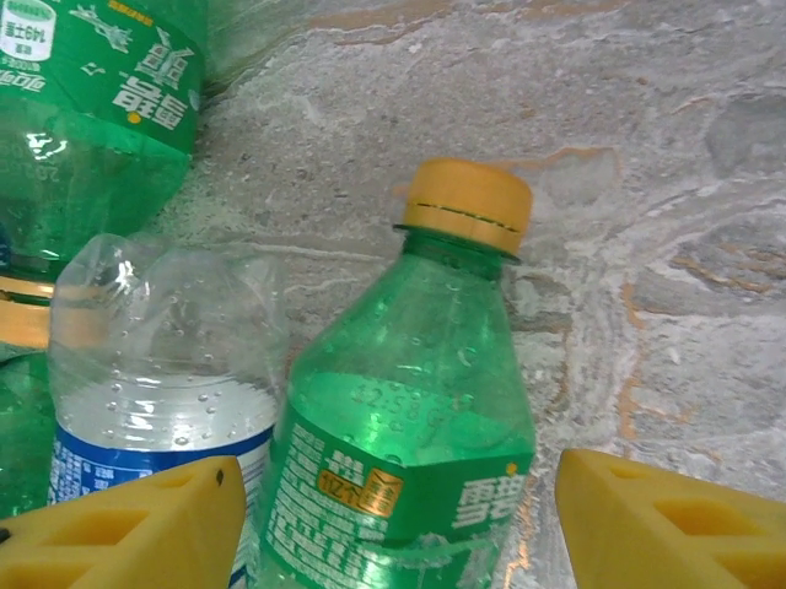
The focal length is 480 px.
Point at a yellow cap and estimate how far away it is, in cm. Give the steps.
Location: (464, 199)
Opposite edges: (411, 185), (529, 218)
Size in the image = sqrt((529 - 411)**2 + (218 - 185)**2) = 123 px
Actual size ~ 2.8 cm
Depth = focal length * actual size / size in the image = 480 * 2.8 / 123 = 10.9 cm
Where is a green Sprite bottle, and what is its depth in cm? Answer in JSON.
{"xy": [102, 76], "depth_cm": 11.8}
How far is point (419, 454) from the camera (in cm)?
9.3
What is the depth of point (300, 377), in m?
0.11
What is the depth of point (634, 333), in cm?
13.8
